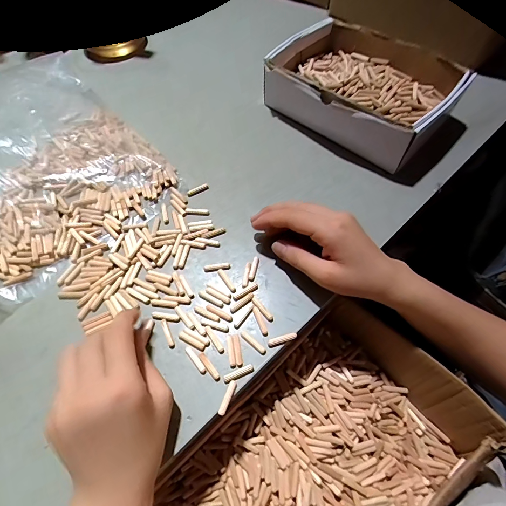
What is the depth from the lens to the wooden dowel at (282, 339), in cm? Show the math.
Edges: (267, 344), (297, 335)
True size across the line of sight ≈ 3.1 cm
Size in pixels = √((297 - 267)² + (344 - 335)²) = 31 px
Focal length ≈ 310 px
Depth = focal length · true size / size in pixels = 310 · 3.1 / 31 = 31.0 cm
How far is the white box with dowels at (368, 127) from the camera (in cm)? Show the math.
Edges: (280, 44), (436, 130)
True size across the line of sight ≈ 27.8 cm
Size in pixels = √((436 - 280)² + (130 - 44)²) = 178 px
Depth = focal length · true size / size in pixels = 310 · 27.8 / 178 = 48.4 cm
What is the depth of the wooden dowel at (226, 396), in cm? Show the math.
Edges: (234, 380), (221, 416)
True size across the line of sight ≈ 3.4 cm
Size in pixels = √((234 - 221)² + (416 - 380)²) = 38 px
Depth = focal length · true size / size in pixels = 310 · 3.4 / 38 = 27.7 cm
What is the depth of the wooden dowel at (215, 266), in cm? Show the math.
Edges: (203, 269), (230, 265)
True size across the line of sight ≈ 3.1 cm
Size in pixels = √((230 - 203)² + (269 - 265)²) = 27 px
Depth = focal length · true size / size in pixels = 310 · 3.1 / 27 = 35.6 cm
